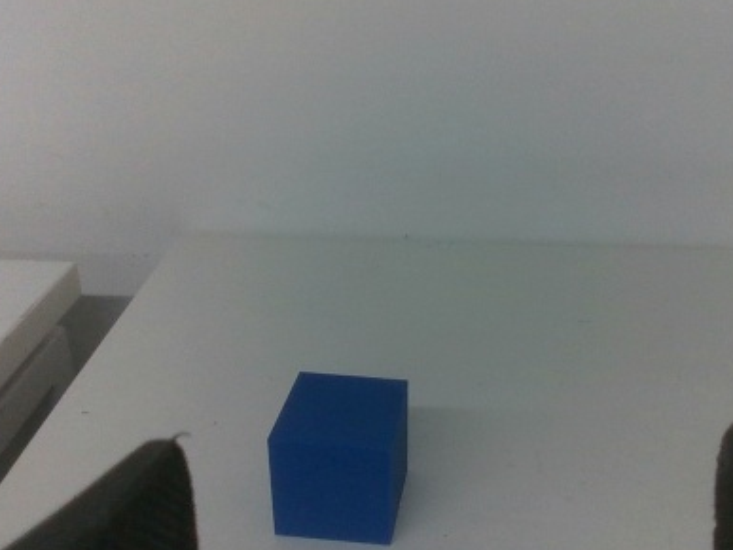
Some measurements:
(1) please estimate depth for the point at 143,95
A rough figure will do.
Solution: 62 centimetres
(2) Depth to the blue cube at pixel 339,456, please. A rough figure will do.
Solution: 34 centimetres
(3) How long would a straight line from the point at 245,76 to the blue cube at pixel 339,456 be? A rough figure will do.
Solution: 35 centimetres
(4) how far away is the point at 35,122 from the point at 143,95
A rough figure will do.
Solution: 8 centimetres
